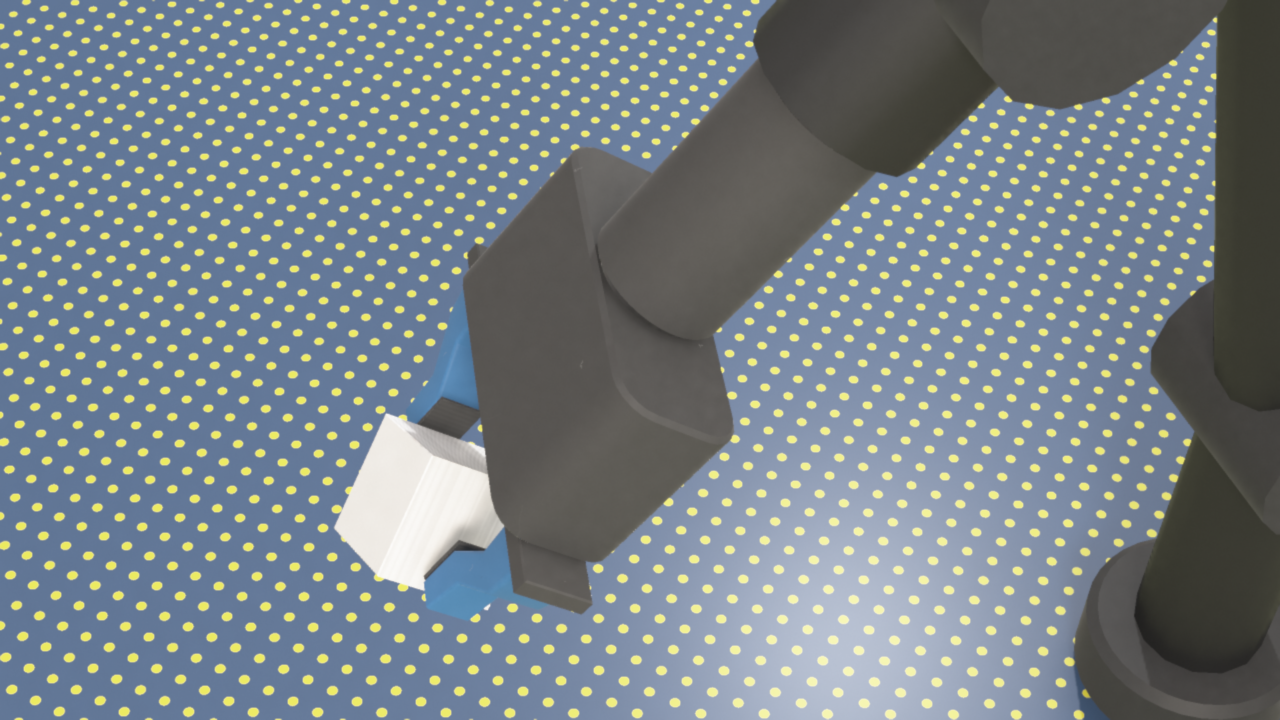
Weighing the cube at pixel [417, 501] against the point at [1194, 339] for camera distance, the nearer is the cube at pixel [417, 501].
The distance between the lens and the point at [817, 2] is 0.503 m.
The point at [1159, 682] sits 0.861 m from the camera.
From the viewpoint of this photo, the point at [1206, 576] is 0.823 m away.
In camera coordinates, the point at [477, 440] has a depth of 0.977 m.
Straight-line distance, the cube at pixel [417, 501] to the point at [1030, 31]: 0.225 m.
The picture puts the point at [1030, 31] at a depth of 0.470 m.
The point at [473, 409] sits 0.635 m from the camera.
